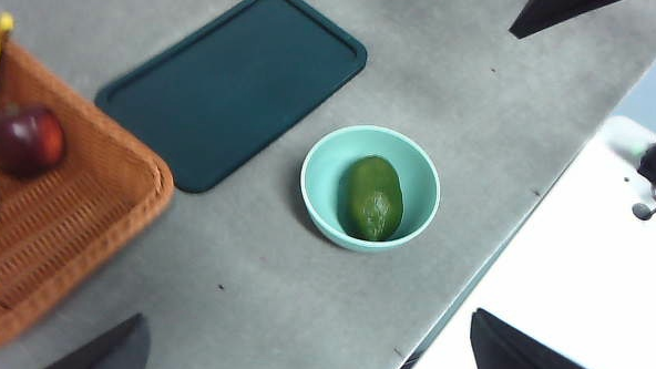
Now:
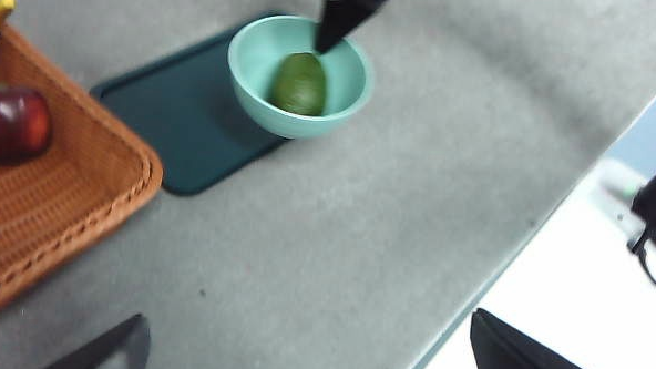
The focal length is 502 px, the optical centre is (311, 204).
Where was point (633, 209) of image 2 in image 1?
[639, 170]
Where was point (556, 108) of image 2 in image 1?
[564, 65]
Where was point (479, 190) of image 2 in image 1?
[483, 161]
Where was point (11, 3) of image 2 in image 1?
[11, 24]
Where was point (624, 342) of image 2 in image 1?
[626, 306]
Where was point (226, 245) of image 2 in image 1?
[239, 239]
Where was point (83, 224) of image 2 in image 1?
[105, 237]
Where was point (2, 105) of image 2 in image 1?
[16, 127]
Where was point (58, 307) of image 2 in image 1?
[91, 310]
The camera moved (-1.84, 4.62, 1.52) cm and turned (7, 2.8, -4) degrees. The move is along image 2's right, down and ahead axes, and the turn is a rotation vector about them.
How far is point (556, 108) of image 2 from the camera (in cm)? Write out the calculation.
Same point in image 1: (564, 65)
Lens distortion: small
With the camera's turn undone = (564, 65) rotated by (-7, -2.8, 4) degrees = (535, 148)
Shift in y = 148 - 108 = 40 px
Pixels from centre = 148 - 204 = -56 px
Depth = (focal length · move down - pixels from centre · move ahead) / shift = (502 · 4.62 - (-56) · 1.52) / 40 = (2319.24 - (-85.12)) / 40 = 2404.36 / 40 = 60.1 cm
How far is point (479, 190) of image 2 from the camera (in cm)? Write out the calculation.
Same point in image 1: (483, 161)
Lens distortion: small
With the camera's turn undone = (483, 161) rotated by (-7, -2.8, 4) degrees = (456, 234)
Shift in y = 234 - 190 = 44 px
Pixels from centre = 234 - 204 = 30 px
Depth = (focal length · move down - pixels from centre · move ahead) / shift = (502 · 4.62 - 30 · 1.52) / 44 = (2319.24 - 45.6) / 44 = 2273.64 / 44 = 51.7 cm
